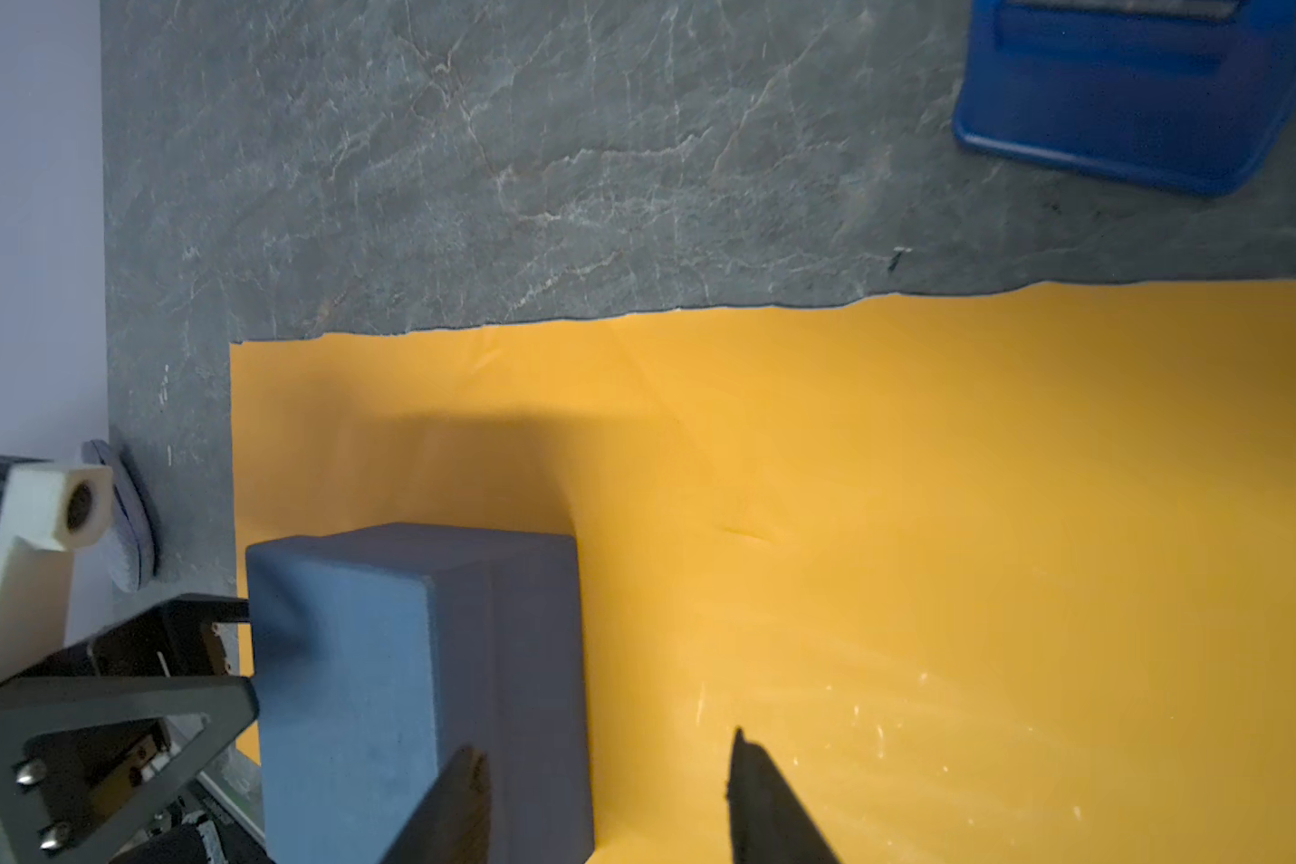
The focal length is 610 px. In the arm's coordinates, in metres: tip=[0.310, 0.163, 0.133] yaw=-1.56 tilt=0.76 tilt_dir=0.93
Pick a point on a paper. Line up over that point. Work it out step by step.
Paper: at (1047, 551)
Going straight down, the gripper lands at: (832, 589)
Offset right in the image ~ 0.054 m
Offset up in the image ~ 0.018 m
Image right, in the arm's axes = (cos(yaw), sin(yaw)) = (cos(-1.56), sin(-1.56)) = (0.011, -1.000)
Image up, in the arm's axes = (-sin(yaw), cos(yaw)) = (1.000, 0.011)
Move = offset right * image right + offset up * image up = 0.054 * (0.011, -1.000) + 0.018 * (1.000, 0.011) = (0.019, -0.054) m
Goal = tip + move = (0.310, 0.163) + (0.019, -0.054) = (0.329, 0.109) m
Distance to move = sqrt(0.019**2 + (-0.054)**2) = 0.057 m
Lined up to begin with (within 0.02 m)? 0.057 >= 0.02, so no
